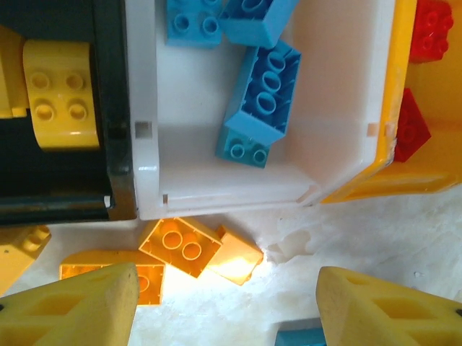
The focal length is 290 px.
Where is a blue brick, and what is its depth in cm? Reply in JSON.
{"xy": [254, 23], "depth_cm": 15.3}
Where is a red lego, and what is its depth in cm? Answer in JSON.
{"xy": [413, 135], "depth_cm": 22.2}
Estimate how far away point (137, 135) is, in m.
0.112
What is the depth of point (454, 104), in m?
0.213
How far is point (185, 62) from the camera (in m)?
0.183
